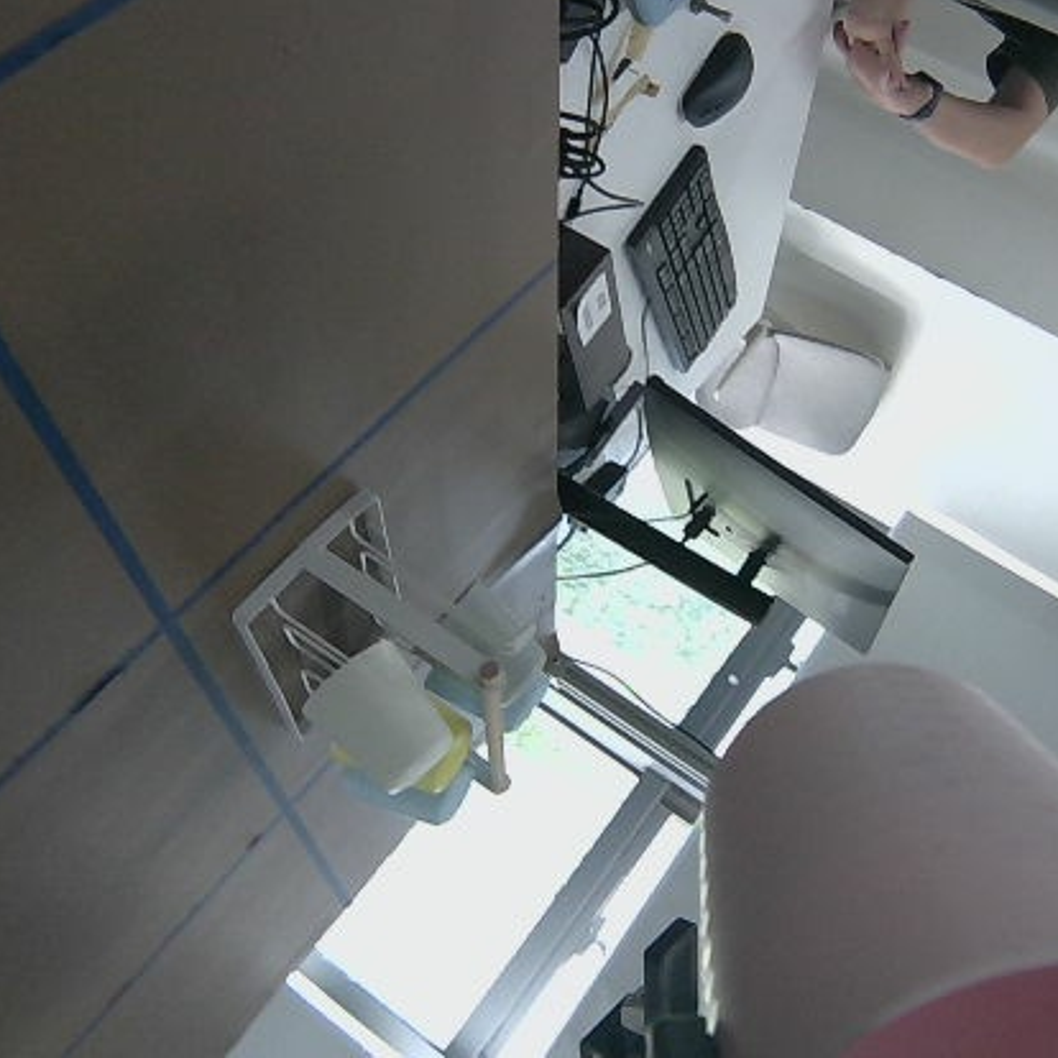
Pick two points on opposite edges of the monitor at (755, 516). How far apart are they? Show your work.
True size: about 31.3 cm
Opposite edges: (649, 446), (890, 605)
Size in pixels = sqrt((890 - 649)^2 + (605 - 446)^2) = 289 px
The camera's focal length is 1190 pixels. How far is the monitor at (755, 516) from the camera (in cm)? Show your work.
Depth = focal length * true size / size in pixels = 1190 * 31.3 / 289 = 128.9 cm
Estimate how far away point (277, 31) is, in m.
0.553
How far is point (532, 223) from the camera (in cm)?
87.4
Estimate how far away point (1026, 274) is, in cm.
243.2
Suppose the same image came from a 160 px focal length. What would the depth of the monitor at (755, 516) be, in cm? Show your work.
Depth = focal length * true size / size in pixels = 160 * 31.3 / 289 = 17.3 cm
